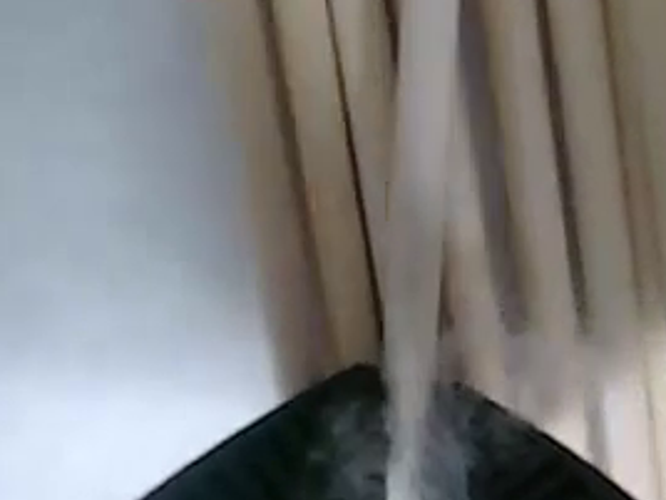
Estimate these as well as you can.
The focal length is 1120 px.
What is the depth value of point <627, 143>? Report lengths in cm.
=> 12.0cm
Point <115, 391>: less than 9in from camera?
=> Yes
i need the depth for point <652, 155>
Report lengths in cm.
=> 11.8cm
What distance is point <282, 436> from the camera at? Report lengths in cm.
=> 11.6cm
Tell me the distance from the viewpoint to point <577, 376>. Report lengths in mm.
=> 128mm
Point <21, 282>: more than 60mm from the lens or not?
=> Yes
